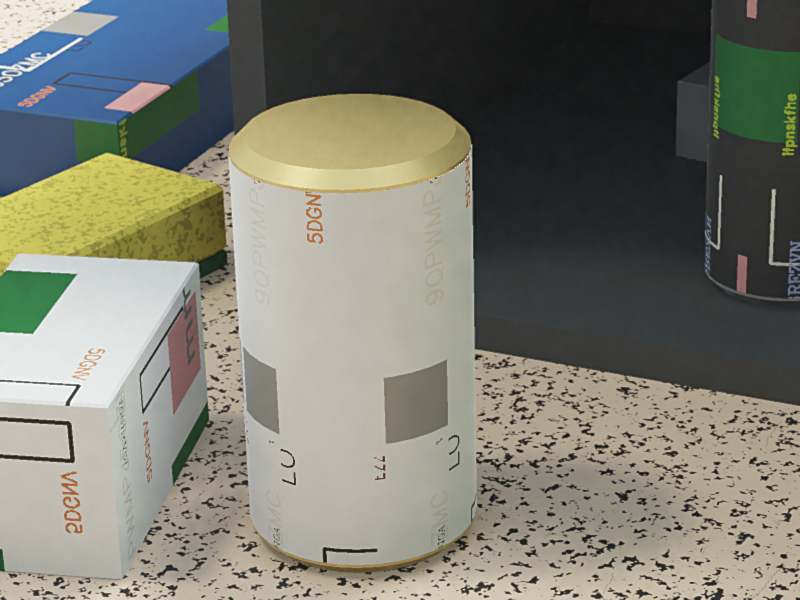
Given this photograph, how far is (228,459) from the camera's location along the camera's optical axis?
73.4 cm

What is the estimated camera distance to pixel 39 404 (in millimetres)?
650

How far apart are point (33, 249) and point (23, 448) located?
0.161 m

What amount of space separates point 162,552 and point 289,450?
2.20 inches

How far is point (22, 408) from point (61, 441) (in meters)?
0.014

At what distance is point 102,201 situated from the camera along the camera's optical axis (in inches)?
33.20

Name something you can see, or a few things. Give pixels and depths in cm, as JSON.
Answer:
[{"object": "can", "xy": [356, 328], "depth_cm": 63.5}]

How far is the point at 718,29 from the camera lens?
0.768 metres

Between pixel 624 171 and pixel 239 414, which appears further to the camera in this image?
pixel 624 171

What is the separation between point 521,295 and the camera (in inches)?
31.78

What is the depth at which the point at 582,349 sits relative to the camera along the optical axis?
0.782m

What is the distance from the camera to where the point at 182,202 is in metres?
0.841

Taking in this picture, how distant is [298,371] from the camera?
0.644 meters

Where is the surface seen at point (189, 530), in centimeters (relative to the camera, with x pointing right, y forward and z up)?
(-6.1, 69.5, -6.7)

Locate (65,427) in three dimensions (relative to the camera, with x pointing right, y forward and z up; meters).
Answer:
(-0.092, 0.652, -0.035)

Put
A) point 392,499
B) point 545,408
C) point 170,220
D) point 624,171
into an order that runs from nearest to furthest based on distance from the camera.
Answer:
point 392,499 → point 545,408 → point 170,220 → point 624,171

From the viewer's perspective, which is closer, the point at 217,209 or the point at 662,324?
the point at 662,324

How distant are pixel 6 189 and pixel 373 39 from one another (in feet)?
0.547
